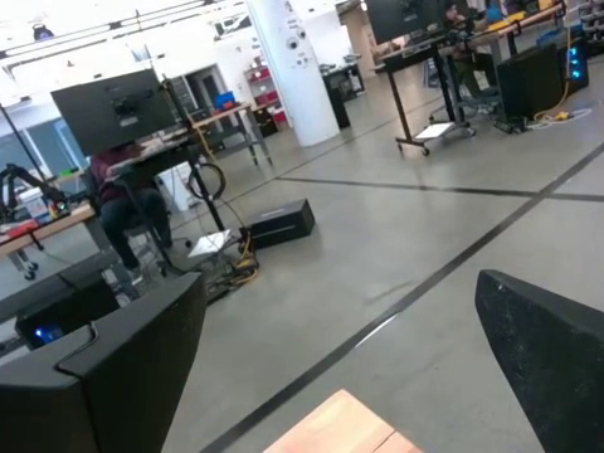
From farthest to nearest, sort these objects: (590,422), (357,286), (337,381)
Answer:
(357,286)
(337,381)
(590,422)

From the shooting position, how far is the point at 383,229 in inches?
93.96

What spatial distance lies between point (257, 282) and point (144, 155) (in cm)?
115.6

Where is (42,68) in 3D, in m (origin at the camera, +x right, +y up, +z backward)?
(-2.877, 1.753, -4.551)

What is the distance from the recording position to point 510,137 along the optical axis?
10.141 feet

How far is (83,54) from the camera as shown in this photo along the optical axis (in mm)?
4727

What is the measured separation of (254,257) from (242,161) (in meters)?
2.813

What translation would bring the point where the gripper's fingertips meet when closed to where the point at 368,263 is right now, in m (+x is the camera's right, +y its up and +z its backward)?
(0.326, -0.170, -1.979)

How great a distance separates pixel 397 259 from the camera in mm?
2009

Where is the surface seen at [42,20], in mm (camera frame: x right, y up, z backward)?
(-2854, 2265, -4510)

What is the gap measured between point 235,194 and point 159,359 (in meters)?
4.053

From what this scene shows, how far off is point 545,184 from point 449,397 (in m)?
1.539

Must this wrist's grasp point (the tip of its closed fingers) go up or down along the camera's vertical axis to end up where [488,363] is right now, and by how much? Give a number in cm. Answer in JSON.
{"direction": "down", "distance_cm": 40.0}

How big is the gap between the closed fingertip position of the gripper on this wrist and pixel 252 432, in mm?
1414

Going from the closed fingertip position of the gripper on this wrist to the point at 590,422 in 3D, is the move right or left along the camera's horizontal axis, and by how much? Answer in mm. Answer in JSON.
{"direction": "right", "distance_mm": 37}

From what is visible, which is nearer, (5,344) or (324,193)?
(5,344)

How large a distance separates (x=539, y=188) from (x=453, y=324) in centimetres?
118.7

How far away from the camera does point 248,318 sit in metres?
2.020

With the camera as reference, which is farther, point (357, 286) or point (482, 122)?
point (482, 122)

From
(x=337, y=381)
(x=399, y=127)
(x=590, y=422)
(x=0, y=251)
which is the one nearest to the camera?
(x=590, y=422)

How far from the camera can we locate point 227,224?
3337 mm

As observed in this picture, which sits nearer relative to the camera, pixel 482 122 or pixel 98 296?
pixel 98 296

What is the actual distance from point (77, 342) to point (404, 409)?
1.292m

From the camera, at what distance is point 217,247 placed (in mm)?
2843

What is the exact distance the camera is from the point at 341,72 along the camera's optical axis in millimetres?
5357

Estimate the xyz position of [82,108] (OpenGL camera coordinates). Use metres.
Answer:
(-1.355, 0.728, -2.539)

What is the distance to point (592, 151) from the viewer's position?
235.6cm
